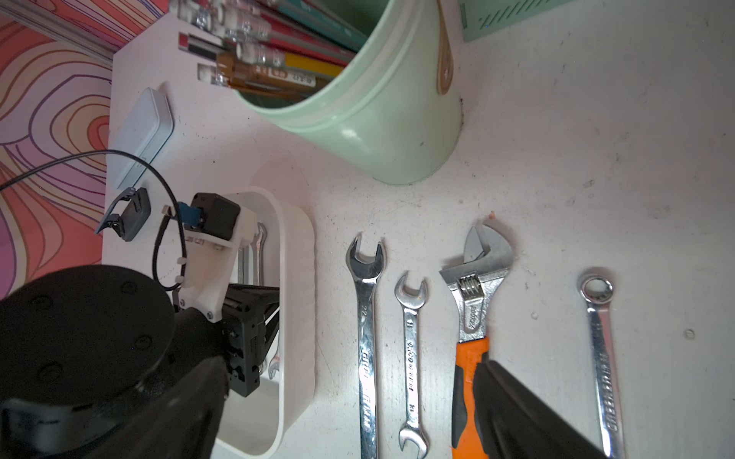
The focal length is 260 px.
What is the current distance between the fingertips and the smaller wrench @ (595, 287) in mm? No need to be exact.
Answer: 189 millimeters
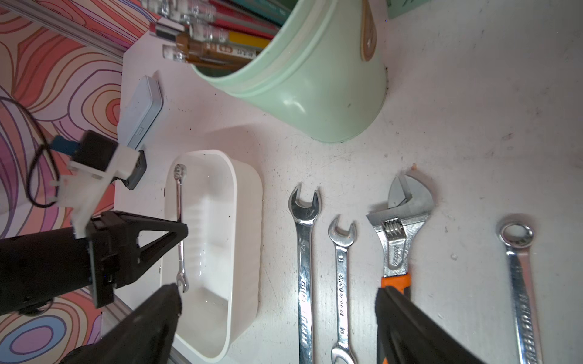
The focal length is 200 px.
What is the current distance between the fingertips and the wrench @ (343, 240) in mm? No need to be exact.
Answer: 146 millimeters
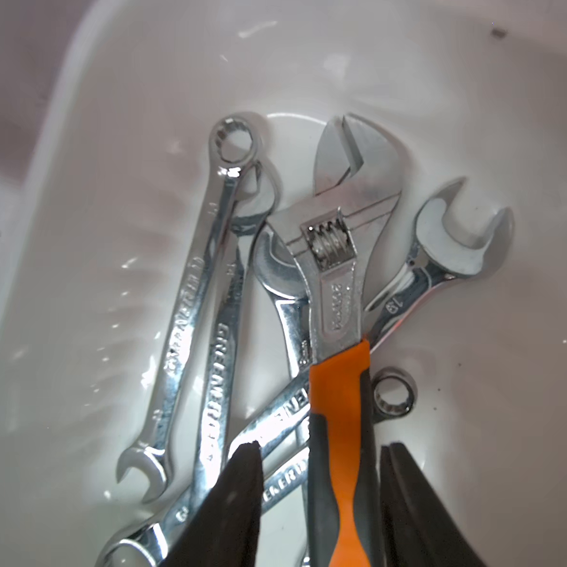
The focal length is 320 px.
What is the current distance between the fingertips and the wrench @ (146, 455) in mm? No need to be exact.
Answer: 109 millimeters
